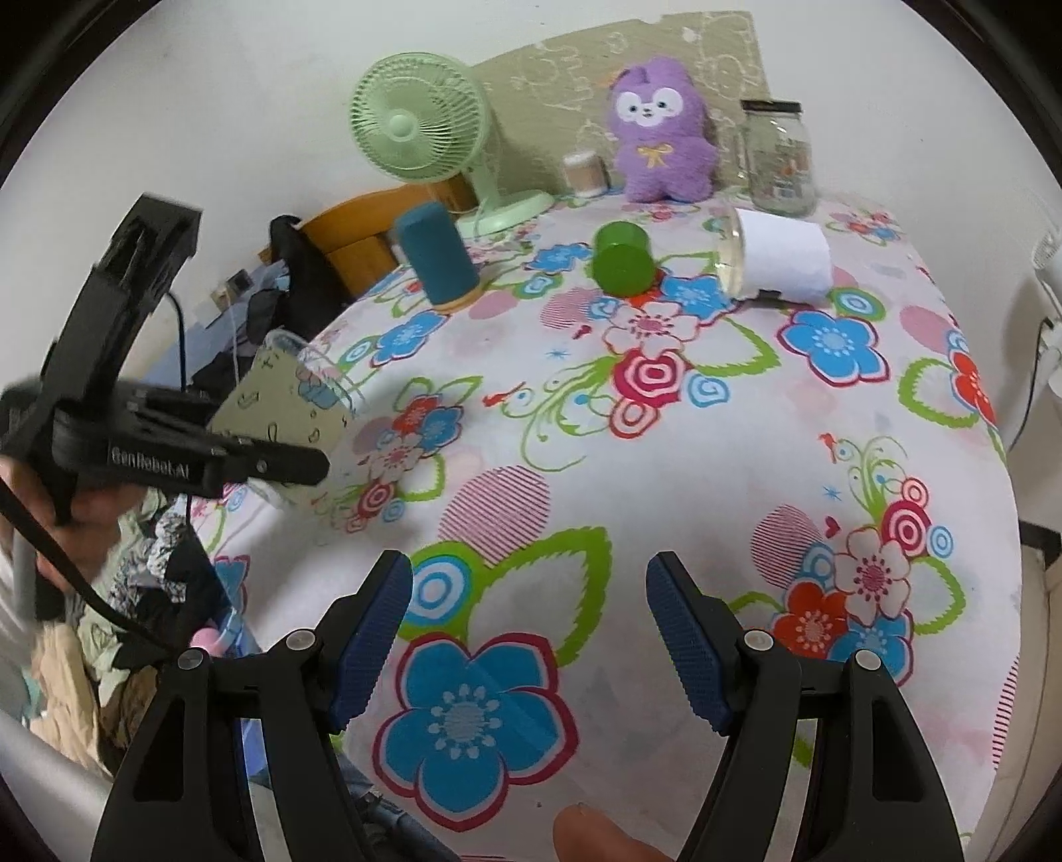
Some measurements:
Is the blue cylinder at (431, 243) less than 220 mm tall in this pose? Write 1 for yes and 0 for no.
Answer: 1
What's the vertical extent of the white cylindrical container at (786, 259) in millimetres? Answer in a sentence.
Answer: I'd say 65 mm.
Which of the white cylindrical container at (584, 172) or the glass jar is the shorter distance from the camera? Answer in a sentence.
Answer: The glass jar is nearer the lens.
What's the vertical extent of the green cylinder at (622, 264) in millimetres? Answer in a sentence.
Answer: Its top is 48 mm up.
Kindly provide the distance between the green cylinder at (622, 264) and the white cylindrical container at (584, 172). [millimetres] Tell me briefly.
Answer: ~370 mm
